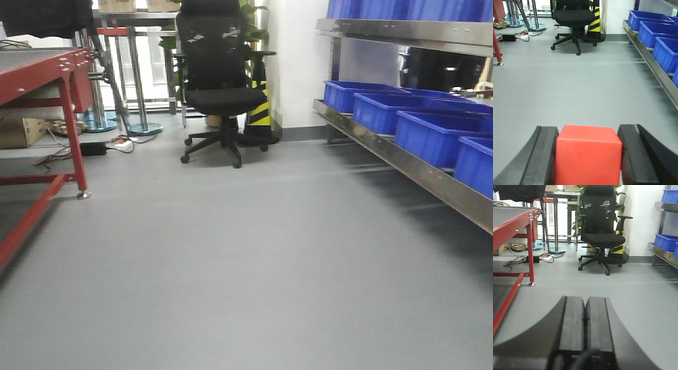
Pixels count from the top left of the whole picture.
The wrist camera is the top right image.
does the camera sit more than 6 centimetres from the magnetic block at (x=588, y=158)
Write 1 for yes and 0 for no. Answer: 1
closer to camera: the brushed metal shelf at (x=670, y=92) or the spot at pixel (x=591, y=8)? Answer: The brushed metal shelf at (x=670, y=92)
